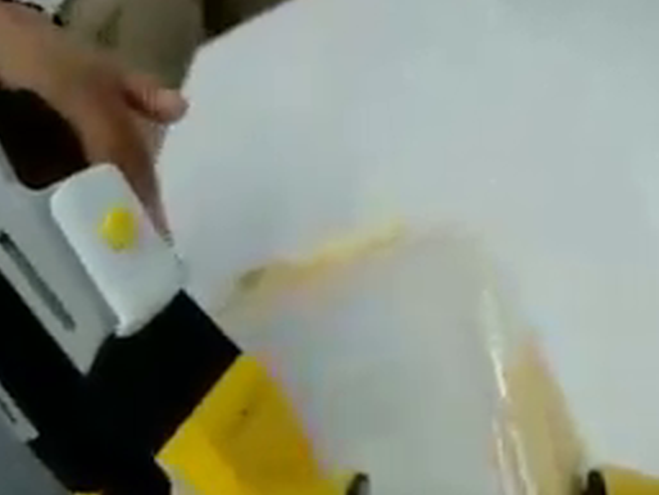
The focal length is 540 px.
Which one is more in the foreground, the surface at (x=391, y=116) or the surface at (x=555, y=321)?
The nearer to the camera, of the surface at (x=391, y=116) and the surface at (x=555, y=321), is the surface at (x=555, y=321).
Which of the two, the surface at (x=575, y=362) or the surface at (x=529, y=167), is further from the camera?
Looking at the surface at (x=575, y=362) and the surface at (x=529, y=167), the one further back is the surface at (x=529, y=167).
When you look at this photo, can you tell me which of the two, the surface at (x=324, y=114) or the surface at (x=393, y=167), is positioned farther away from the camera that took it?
Between the surface at (x=324, y=114) and the surface at (x=393, y=167), the object deeper in the scene is the surface at (x=324, y=114).
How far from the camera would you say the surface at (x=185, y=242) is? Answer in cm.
The camera sees the surface at (x=185, y=242) at a depth of 35.3 centimeters.
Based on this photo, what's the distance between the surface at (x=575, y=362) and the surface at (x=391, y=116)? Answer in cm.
The surface at (x=575, y=362) and the surface at (x=391, y=116) sit about 19.0 centimeters from each other.
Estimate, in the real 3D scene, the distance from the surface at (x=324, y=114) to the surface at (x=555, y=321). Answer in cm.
The distance of the surface at (x=324, y=114) from the surface at (x=555, y=321) is about 21.7 centimeters.
